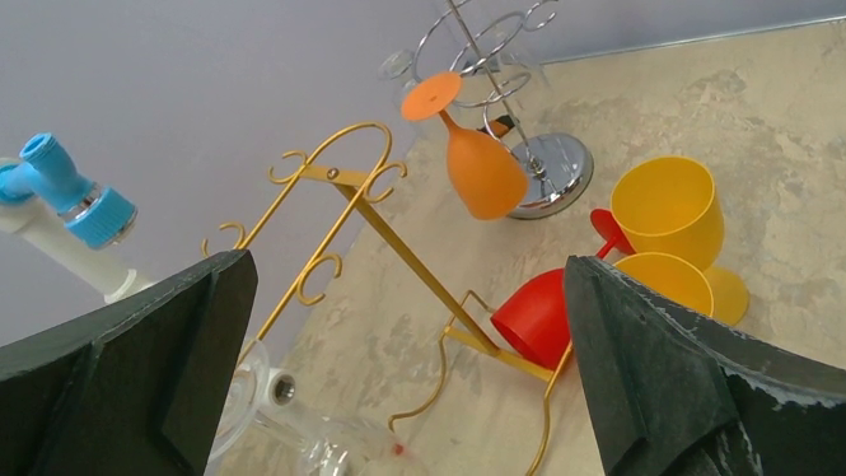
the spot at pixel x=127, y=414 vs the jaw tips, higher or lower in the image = Lower.
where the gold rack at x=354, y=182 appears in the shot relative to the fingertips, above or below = Above.
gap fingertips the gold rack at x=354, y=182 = 23.7 centimeters.
